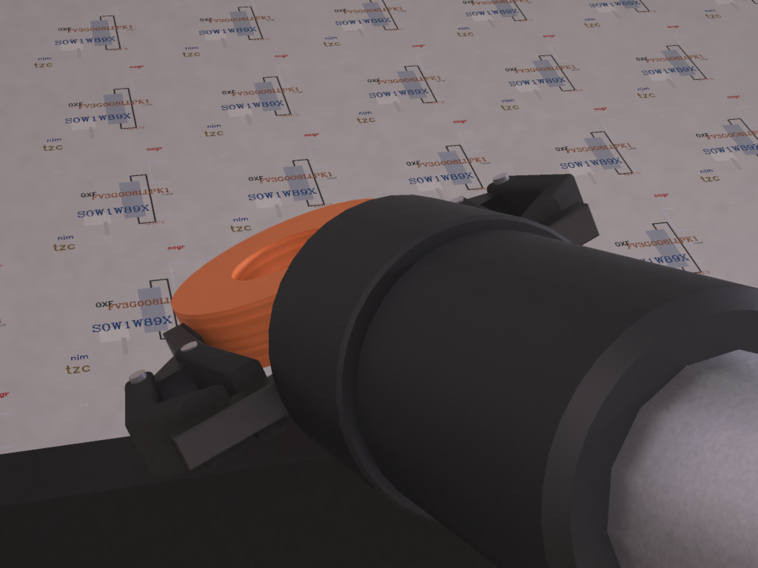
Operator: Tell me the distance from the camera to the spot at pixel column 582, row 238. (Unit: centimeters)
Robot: 32 cm.
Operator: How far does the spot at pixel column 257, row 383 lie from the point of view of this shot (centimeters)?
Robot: 30 cm.
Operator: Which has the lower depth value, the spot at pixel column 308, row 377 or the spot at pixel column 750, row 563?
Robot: The spot at pixel column 750, row 563.
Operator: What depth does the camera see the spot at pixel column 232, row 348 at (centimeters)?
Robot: 35 cm.
